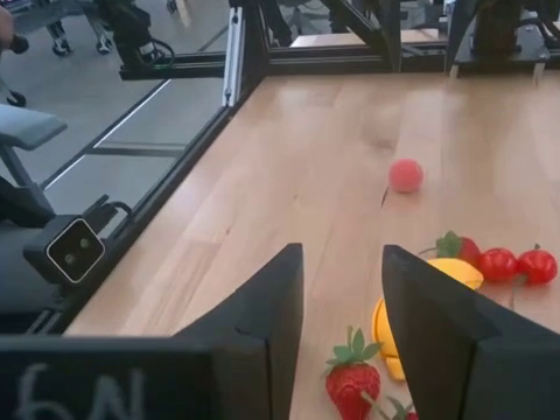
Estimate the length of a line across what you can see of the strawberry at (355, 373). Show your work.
Real span ≈ 3.0 cm
Edges: (328, 373), (378, 373)
Span in the image = 378 - 328 = 50 px
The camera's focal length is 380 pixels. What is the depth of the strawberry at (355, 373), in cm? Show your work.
Depth = focal length · real span / span in the image = 380 · 3.0 / 50 = 22.8 cm
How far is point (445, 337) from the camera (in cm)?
6.9
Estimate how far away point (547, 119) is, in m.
0.432
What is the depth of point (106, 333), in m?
0.301
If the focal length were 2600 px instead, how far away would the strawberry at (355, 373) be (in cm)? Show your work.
Depth = focal length · real span / span in the image = 2600 · 3.0 / 50 = 156.0 cm
